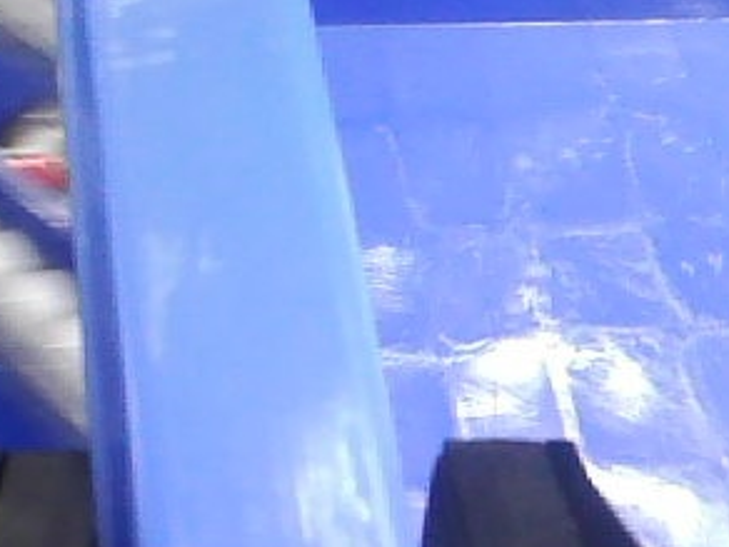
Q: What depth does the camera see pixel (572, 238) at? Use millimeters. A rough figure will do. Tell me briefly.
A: The camera is 315 millimetres from pixel (572, 238).
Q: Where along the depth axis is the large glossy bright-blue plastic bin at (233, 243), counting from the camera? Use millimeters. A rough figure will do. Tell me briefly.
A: It's roughly 110 millimetres from the lens.
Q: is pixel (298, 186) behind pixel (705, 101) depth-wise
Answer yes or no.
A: No
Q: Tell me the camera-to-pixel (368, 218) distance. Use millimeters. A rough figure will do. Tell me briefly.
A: Somewhere near 306 millimetres.
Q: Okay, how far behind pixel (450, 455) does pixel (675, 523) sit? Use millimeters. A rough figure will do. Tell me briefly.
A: Approximately 177 millimetres.
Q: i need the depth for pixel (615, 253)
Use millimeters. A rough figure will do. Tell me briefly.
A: 315 millimetres.
